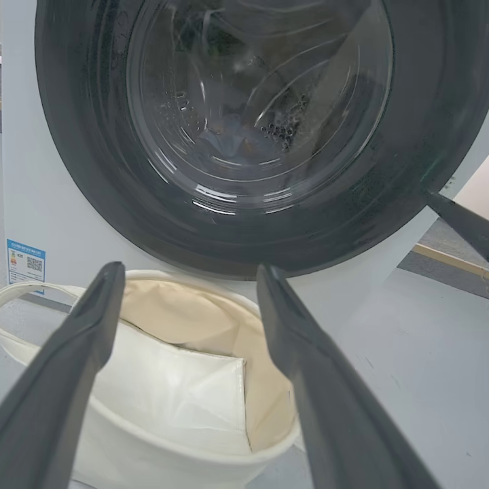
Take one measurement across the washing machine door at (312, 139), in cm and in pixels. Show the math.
Physical size ≈ 47.1 cm
Endpoints: (53, 139), (473, 139)
Size in the image = 473 − 53 = 420 px
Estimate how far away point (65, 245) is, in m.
0.549
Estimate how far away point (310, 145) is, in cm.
43.7
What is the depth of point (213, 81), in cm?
42.4
